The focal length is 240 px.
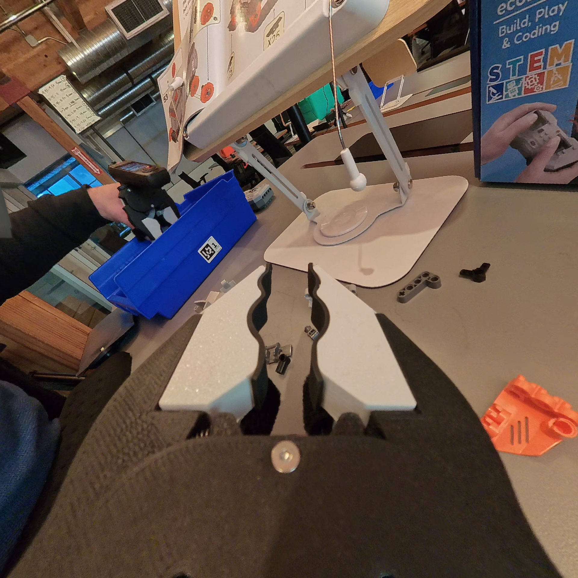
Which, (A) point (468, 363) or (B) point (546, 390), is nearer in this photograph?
(B) point (546, 390)

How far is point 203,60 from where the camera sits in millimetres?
222

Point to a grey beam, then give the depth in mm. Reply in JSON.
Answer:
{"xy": [419, 286], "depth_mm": 187}

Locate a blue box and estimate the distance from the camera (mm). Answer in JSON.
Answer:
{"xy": [525, 94], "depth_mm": 169}

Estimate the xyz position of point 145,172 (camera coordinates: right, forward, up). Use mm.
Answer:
(-228, 386, 185)

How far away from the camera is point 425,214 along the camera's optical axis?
0.802ft

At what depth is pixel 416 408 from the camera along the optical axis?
63mm

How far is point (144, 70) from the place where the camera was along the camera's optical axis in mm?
4436

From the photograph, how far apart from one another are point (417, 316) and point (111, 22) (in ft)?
15.946

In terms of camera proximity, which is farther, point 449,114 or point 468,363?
point 449,114

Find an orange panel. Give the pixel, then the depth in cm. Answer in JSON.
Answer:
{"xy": [531, 422], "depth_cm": 11.2}

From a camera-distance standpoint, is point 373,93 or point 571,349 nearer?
point 571,349

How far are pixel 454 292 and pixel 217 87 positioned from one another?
0.263 m

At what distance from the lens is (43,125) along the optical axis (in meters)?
3.210

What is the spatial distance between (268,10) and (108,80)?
5.986m

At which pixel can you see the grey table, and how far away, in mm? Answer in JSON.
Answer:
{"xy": [500, 312], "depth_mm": 151}

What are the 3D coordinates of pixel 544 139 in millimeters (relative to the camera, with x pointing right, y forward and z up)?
(186, 176, 108)

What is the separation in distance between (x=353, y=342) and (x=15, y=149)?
628.8 cm

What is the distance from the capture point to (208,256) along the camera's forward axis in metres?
0.431

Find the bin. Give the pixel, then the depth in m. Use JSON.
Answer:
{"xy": [175, 269], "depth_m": 0.388}

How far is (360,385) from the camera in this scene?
0.223 ft

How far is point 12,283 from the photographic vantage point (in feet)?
1.377
